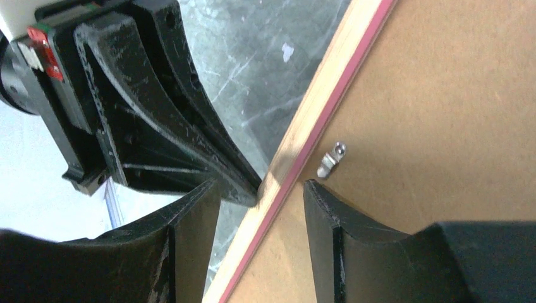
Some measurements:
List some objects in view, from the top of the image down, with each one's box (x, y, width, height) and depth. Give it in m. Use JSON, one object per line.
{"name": "brown wooden board", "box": [229, 0, 307, 302], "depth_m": 0.107}
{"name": "brown wooden board", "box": [204, 0, 192, 302], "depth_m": 0.122}
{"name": "small silver screw", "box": [317, 142, 29, 37], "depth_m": 0.144}

